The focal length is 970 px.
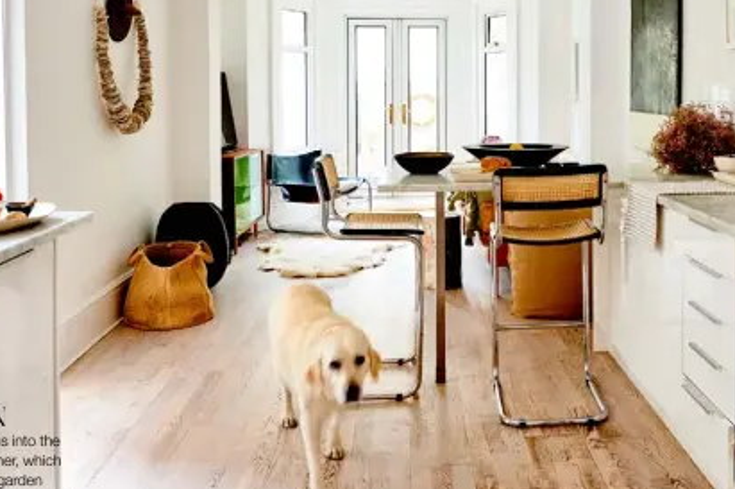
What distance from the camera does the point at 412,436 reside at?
11.9ft

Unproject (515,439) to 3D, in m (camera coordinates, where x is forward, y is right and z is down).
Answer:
(3.58, 0.54, 0.71)

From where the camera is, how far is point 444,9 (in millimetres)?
10461

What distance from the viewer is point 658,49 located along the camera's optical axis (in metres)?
5.74

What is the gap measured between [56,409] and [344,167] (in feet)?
26.5

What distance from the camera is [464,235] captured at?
7154 millimetres

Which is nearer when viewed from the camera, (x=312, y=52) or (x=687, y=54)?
(x=687, y=54)

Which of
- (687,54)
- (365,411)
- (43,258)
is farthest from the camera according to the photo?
(687,54)

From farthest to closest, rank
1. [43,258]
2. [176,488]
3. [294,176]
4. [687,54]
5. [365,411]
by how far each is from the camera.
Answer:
[294,176] → [687,54] → [365,411] → [176,488] → [43,258]

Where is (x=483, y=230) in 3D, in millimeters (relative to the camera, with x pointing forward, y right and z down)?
(6263, 751, -93)

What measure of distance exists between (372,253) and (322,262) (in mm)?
605

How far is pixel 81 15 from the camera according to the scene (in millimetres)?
4733

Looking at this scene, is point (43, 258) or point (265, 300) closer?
point (43, 258)

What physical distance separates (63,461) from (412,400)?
1415mm

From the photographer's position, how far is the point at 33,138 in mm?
4200

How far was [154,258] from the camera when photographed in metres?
5.66

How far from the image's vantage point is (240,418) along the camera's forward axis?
380 cm

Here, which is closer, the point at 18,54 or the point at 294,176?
the point at 18,54

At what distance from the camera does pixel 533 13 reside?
9.35 metres

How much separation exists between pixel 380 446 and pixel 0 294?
1.69m

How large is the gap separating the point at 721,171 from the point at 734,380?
5.18 ft

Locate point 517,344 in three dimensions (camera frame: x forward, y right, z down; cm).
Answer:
(492, 76, 51)

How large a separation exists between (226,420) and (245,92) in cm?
527
